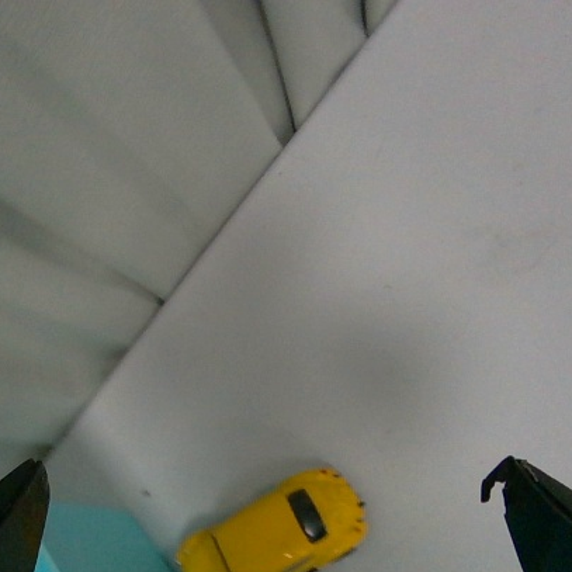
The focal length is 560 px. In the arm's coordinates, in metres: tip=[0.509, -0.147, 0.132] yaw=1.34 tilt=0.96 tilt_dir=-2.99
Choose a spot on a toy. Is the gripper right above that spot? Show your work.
Toy: at (274, 546)
Going straight down, the gripper lands at: (426, 518)
Error right in the picture: about -0.064 m
Error up in the picture: about -0.014 m
Picture right, in the arm's axes = (cos(yaw), sin(yaw)) = (cos(1.34), sin(1.34)) = (0.229, 0.973)
Picture up, in the arm's axes = (-sin(yaw), cos(yaw)) = (-0.973, 0.229)
Move = error right * picture right + error up * picture up = -0.064 * (0.229, 0.973) + (-0.014) * (-0.973, 0.229) = (-0.001, -0.065) m
Goal = tip + move = (0.509, -0.147) + (-0.001, -0.065) = (0.508, -0.212) m
Distance to move = sqrt((-0.001)^2 + (-0.065)^2) = 0.065 m
Lined up (within 0.02 m)? 0.065 >= 0.02, so no
